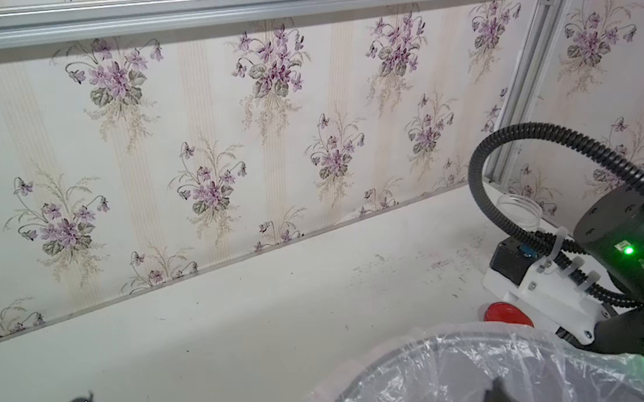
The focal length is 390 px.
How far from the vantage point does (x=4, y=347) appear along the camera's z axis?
48.6 centimetres

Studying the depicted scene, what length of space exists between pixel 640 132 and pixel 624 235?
2.001 feet

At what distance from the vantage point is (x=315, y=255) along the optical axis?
2.230 feet

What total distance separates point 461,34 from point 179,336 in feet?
2.22

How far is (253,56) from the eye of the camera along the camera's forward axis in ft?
1.79

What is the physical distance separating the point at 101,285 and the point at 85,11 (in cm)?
37.1

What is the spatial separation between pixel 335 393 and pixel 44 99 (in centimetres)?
45.1

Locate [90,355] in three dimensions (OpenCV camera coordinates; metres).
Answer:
(-0.311, 0.193, 0.500)

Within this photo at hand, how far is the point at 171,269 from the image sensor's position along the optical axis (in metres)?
0.63

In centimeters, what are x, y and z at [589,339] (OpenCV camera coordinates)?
(20.0, 9.8, 31.4)

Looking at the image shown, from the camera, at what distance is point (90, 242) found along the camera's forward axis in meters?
0.54

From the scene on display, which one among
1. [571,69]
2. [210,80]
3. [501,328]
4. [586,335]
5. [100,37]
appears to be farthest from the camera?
[571,69]

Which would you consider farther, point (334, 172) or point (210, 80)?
point (334, 172)

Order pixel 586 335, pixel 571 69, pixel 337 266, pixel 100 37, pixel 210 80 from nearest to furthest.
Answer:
1. pixel 586 335
2. pixel 100 37
3. pixel 210 80
4. pixel 337 266
5. pixel 571 69

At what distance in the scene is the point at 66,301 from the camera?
21.93 inches

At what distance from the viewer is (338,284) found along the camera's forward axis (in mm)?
631

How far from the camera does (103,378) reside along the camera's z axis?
18.77 inches

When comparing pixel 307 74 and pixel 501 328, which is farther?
pixel 307 74

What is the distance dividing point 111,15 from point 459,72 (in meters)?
0.61

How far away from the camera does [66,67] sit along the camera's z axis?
16.81 inches

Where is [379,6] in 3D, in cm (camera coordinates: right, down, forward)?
(8.7, -28.6, 61.6)

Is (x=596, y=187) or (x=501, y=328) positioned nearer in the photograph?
(x=501, y=328)

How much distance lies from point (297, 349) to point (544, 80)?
71.5 centimetres
